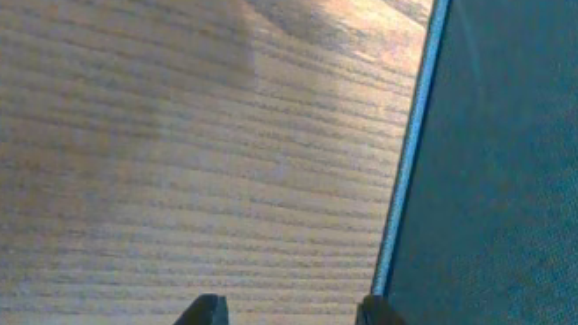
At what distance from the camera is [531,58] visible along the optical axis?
14.5 centimetres

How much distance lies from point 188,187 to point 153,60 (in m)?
0.03

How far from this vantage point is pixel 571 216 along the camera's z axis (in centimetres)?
13.5

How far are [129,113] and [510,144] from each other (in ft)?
0.31

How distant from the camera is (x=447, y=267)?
0.16m

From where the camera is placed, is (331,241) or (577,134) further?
(331,241)

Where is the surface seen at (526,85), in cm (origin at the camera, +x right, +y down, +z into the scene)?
(6.1, -2.0, 14.6)

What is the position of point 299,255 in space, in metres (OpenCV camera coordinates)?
(0.003, 0.025, 0.157)

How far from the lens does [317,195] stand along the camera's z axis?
0.16 metres

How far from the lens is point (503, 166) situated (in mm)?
149

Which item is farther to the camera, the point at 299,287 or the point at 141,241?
the point at 299,287

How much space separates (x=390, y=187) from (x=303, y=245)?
35mm

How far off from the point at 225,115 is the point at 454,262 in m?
0.08

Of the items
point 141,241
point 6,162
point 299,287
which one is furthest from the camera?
point 299,287

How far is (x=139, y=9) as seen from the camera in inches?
4.59

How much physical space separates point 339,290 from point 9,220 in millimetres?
94

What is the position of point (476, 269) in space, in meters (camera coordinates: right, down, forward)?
(0.050, 0.028, 0.153)

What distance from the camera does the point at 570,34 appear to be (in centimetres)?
13.8

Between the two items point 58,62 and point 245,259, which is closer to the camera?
point 58,62

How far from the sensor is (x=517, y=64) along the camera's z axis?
14.8 cm

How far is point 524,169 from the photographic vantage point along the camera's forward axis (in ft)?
0.47

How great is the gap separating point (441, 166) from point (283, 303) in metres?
0.06

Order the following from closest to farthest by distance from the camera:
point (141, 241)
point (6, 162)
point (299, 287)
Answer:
point (6, 162)
point (141, 241)
point (299, 287)
